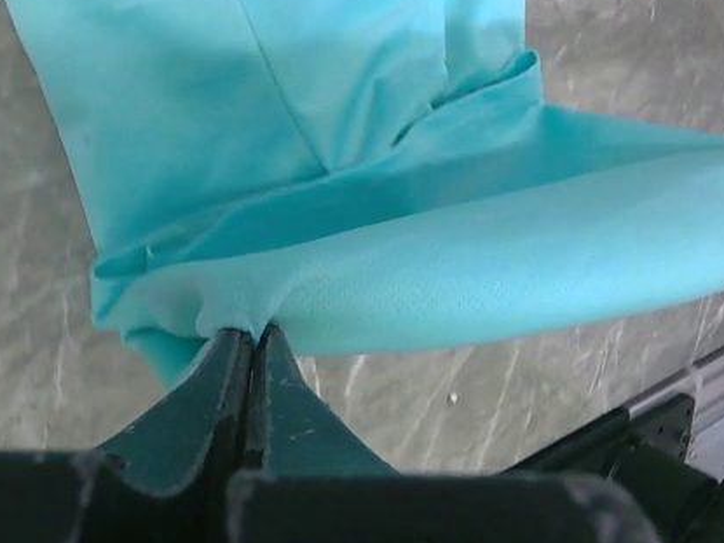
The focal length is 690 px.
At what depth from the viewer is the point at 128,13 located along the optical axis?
0.745 feet

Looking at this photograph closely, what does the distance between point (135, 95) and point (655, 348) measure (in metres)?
0.453

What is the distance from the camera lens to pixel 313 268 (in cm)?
15.7

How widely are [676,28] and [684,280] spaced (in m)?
0.301

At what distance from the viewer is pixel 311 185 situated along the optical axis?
277 mm

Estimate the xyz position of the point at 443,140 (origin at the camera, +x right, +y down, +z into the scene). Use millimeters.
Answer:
(36, -58, 309)

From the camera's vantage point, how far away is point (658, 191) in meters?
0.216

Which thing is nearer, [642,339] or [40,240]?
[40,240]

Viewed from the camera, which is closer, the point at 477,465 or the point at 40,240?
the point at 40,240

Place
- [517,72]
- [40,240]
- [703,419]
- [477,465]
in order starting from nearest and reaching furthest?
[40,240] → [517,72] → [477,465] → [703,419]

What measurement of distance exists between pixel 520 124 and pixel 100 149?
0.191m

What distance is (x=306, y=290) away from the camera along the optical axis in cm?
15.4

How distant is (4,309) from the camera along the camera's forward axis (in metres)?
0.234

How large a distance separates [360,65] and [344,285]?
156mm

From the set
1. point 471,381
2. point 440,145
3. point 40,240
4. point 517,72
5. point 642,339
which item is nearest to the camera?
point 40,240

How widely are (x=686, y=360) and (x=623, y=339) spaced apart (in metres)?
0.108

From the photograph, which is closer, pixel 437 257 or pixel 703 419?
pixel 437 257

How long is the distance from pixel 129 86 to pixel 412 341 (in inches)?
5.50

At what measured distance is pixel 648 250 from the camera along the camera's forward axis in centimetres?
20.4

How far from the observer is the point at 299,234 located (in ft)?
0.874

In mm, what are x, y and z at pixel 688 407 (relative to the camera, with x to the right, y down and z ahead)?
(265, 111, 591)

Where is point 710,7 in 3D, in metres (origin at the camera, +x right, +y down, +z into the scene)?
(0.227, -0.173, 0.468)

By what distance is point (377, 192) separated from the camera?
0.941 feet
